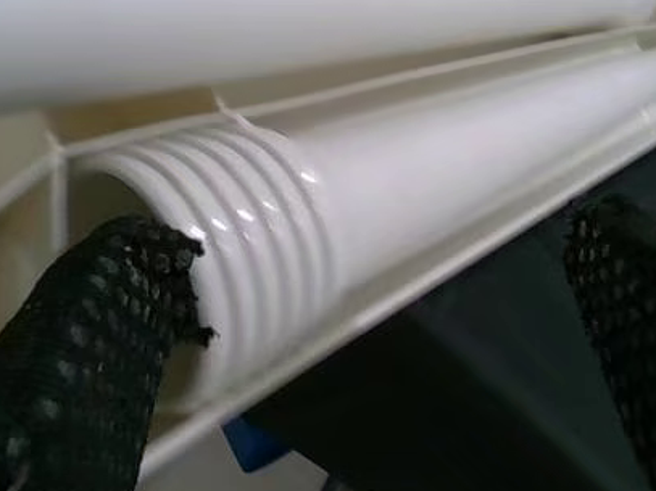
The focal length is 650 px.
Between pixel (x=237, y=280) and pixel (x=374, y=303), the one more in the foreground is pixel (x=237, y=280).
Pixel (x=484, y=330) has a depth from the camera of 21.2 centimeters.
The distance between the lens and pixel (x=276, y=264) is 10.0 centimeters.
The camera is separated from pixel (x=202, y=276) by 9.0 centimeters.
The real-world distance between pixel (x=484, y=330) and pixel (x=276, y=264) is approximately 12.8 centimeters.
